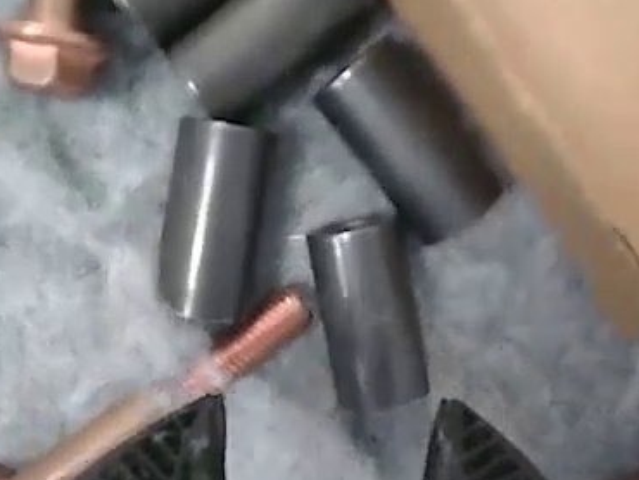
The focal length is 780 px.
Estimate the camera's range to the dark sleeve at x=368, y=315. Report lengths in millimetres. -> It's roughly 141mm from the lens.
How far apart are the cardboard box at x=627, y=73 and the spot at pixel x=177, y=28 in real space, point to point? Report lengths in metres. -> Looks like 0.086m.
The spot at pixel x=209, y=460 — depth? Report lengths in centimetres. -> Around 11.1cm.
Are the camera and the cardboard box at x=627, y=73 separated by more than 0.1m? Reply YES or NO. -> YES
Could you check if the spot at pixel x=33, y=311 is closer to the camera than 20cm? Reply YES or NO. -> YES
